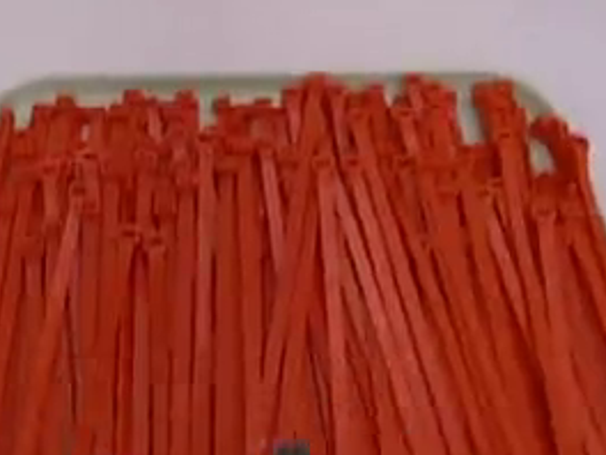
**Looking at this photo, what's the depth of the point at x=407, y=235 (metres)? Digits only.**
0.363

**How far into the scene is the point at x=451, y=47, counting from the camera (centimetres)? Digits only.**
47.1

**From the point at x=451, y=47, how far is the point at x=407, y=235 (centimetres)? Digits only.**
14.9

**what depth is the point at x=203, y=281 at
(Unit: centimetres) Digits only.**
33.6

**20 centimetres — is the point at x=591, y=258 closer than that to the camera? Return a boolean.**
False

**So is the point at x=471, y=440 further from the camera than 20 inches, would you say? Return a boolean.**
False

